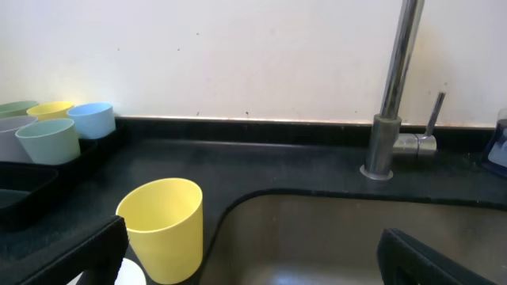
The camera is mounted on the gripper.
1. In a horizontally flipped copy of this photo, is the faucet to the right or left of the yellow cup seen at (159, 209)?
left
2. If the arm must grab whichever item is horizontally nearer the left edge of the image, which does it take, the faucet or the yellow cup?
the yellow cup
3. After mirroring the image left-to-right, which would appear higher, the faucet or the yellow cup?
the faucet
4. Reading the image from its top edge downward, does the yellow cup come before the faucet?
no
